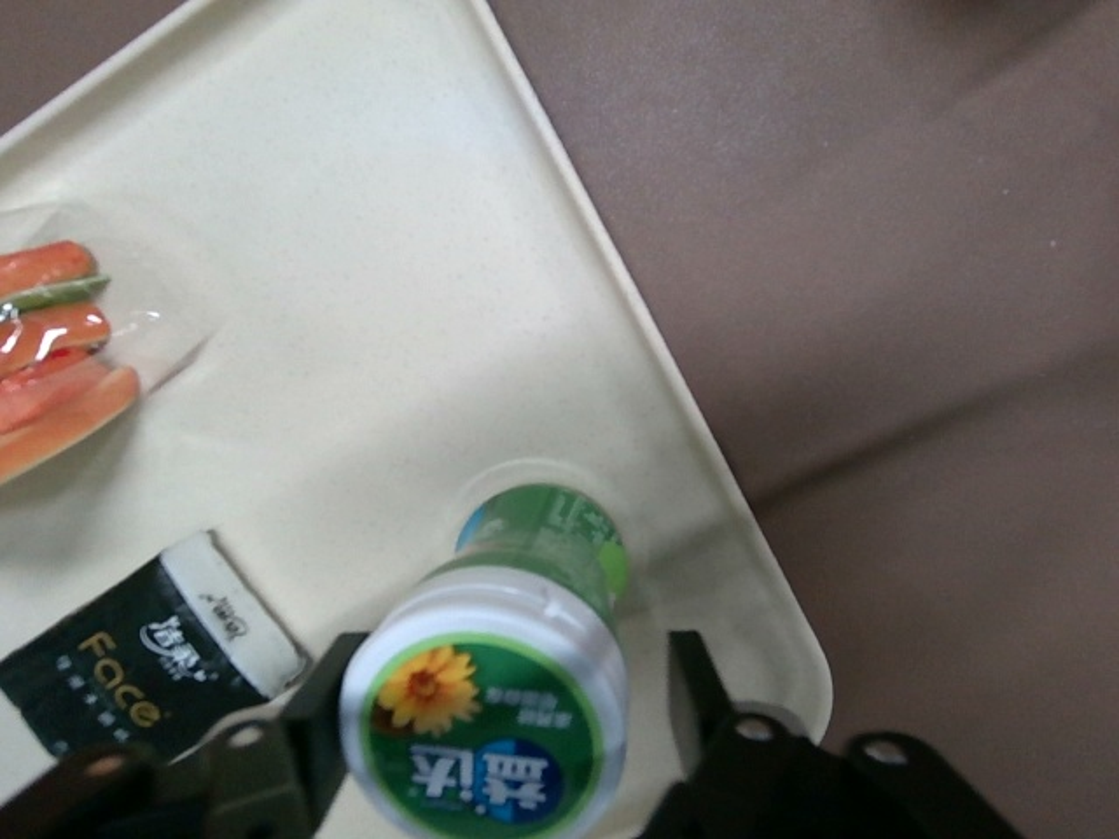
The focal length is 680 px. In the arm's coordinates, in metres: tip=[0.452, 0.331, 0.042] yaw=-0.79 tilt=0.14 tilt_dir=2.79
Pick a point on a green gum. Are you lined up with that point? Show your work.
Green gum: at (499, 672)
Where the gripper would land: (524, 651)
Offset right in the picture ≈ 0.002 m
Offset up in the picture ≈ 0.015 m (measured parallel to the ground, though from here the point appears below the landing spot)
Picture right, in the arm's axes = (cos(yaw), sin(yaw)) = (cos(-0.79), sin(-0.79)) = (0.704, -0.710)
Picture up, in the arm's axes = (-sin(yaw), cos(yaw)) = (0.710, 0.704)
Move = offset right × picture right + offset up × picture up = 0.002 × (0.704, -0.710) + 0.015 × (0.710, 0.704) = (0.012, 0.009) m
Target = tip + move = (0.452, 0.331) + (0.012, 0.009) = (0.464, 0.340) m
Distance to move = √(0.012² + 0.009²) = 0.015 m
Lined up (within 0.02 m)? 0.015 < 0.02, so yes
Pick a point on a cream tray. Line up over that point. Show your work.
Cream tray: at (352, 263)
Where the gripper would land: (524, 651)
Offset right in the picture ≈ -0.057 m
Offset up in the picture ≈ 0.092 m
Picture right, in the arm's axes = (cos(yaw), sin(yaw)) = (cos(-0.79), sin(-0.79)) = (0.704, -0.710)
Picture up, in the arm's axes = (-sin(yaw), cos(yaw)) = (0.710, 0.704)
Move = offset right × picture right + offset up × picture up = -0.057 × (0.704, -0.710) + 0.092 × (0.710, 0.704) = (0.025, 0.105) m
Target = tip + move = (0.452, 0.331) + (0.025, 0.105) = (0.477, 0.436) m
Distance to move = √(0.025² + 0.105²) = 0.108 m
Lined up already (within 0.02 m)? 0.108 ≥ 0.02, so no
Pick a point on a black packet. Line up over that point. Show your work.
Black packet: at (149, 656)
Where the gripper would land: (524, 651)
Offset right in the picture ≈ -0.114 m
Offset up in the picture ≈ -0.018 m
Picture right, in the arm's axes = (cos(yaw), sin(yaw)) = (cos(-0.79), sin(-0.79)) = (0.704, -0.710)
Picture up, in the arm's axes = (-sin(yaw), cos(yaw)) = (0.710, 0.704)
Move = offset right × picture right + offset up × picture up = -0.114 × (0.704, -0.710) + (-0.018) × (0.710, 0.704) = (-0.093, 0.068) m
Target = tip + move = (0.452, 0.331) + (-0.093, 0.068) = (0.359, 0.399) m
Distance to move = √((-0.093)² + 0.068²) = 0.115 m
Lined up already (within 0.02 m)? 0.115 ≥ 0.02, so no
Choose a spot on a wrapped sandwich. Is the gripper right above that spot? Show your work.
Wrapped sandwich: at (53, 359)
Where the gripper would land: (524, 651)
Offset right in the picture ≈ -0.137 m
Offset up in the picture ≈ 0.067 m
Picture right, in the arm's axes = (cos(yaw), sin(yaw)) = (cos(-0.79), sin(-0.79)) = (0.704, -0.710)
Picture up, in the arm's axes = (-sin(yaw), cos(yaw)) = (0.710, 0.704)
Move = offset right × picture right + offset up × picture up = -0.137 × (0.704, -0.710) + 0.067 × (0.710, 0.704) = (-0.049, 0.144) m
Target = tip + move = (0.452, 0.331) + (-0.049, 0.144) = (0.403, 0.475) m
Distance to move = √((-0.049)² + 0.144²) = 0.152 m
Lined up (within 0.02 m)? 0.152 ≥ 0.02, so no
